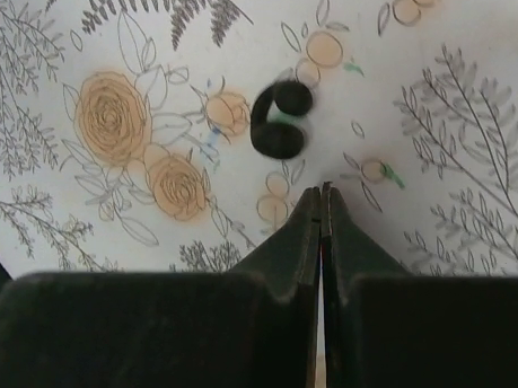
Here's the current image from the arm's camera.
Along the approach axis only, how far from the fingertips to the black earbud? Tell me briefly. 1.8 cm ahead.
Would you say the black earbud is left or right of the gripper? Tell me briefly. Confirmed: left.
